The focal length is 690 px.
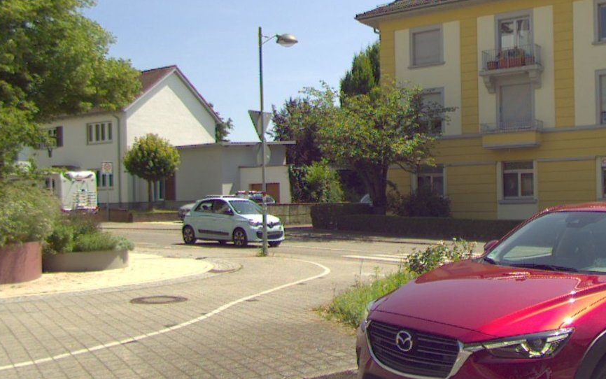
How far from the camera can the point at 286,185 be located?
42.2 m

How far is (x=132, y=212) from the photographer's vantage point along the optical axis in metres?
38.2

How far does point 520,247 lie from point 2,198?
9038mm

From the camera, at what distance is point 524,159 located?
1222 inches

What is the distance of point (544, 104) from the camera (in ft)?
98.0

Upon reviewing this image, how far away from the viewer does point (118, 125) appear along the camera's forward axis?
47.5m

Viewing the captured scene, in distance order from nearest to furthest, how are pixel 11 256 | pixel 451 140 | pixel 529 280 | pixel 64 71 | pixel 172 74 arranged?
pixel 529 280 → pixel 11 256 → pixel 64 71 → pixel 451 140 → pixel 172 74

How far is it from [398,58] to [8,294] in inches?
1065

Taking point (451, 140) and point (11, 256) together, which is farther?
point (451, 140)

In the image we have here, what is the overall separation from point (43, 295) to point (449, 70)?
1030 inches

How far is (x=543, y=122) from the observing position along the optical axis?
29.9 m

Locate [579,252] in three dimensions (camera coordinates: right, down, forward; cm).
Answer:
(238, 51, 568)

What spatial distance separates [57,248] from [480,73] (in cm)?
2244

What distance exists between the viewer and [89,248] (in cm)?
1385

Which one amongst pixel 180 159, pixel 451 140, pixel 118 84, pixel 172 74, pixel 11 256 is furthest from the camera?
pixel 172 74

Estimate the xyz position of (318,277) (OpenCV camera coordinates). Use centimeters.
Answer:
(28, 143, 1176)

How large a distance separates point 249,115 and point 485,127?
15.8 metres

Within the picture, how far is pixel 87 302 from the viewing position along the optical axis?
364 inches

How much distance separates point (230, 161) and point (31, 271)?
3181cm

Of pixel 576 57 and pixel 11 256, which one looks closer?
pixel 11 256

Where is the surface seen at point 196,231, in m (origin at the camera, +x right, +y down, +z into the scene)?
(-3.42, 1.33, 23.31)

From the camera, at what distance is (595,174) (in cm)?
2857

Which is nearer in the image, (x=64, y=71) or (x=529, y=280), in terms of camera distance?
(x=529, y=280)
